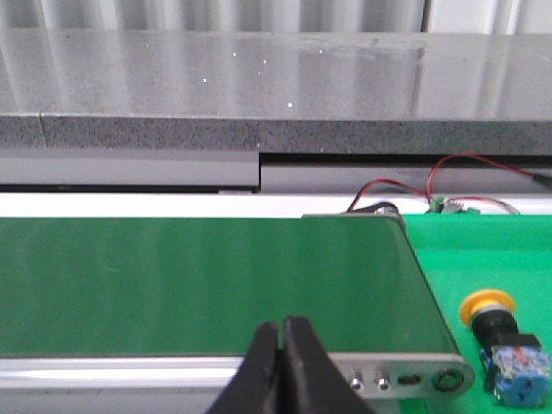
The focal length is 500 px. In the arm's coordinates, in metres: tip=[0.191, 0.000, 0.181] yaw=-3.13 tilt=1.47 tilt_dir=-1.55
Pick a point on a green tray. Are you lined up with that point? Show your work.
Green tray: pixel (549, 259)
Spot straight below the gripper: below the picture
Offset right in the picture ≈ 0.232 m
Offset up in the picture ≈ 0.309 m
Picture right, in the arm's axes = (cos(yaw), sin(yaw)) = (cos(-3.13), sin(-3.13)) = (-1.000, -0.012)
Picture up, in the arm's axes = (-sin(yaw), cos(yaw)) = (0.012, -1.000)
Move = offset right * picture right + offset up * picture up = 0.232 * (-1.000, -0.012) + 0.309 * (0.012, -1.000) = (-0.228, -0.312) m
Target = tip + move = (0.191, 0.000) + (-0.228, -0.312) = (-0.037, -0.312) m
Distance to move = sqrt((-0.228)^2 + (-0.312)^2) = 0.386 m
Lined up (within 0.02 m)? 0.386 >= 0.02, so no
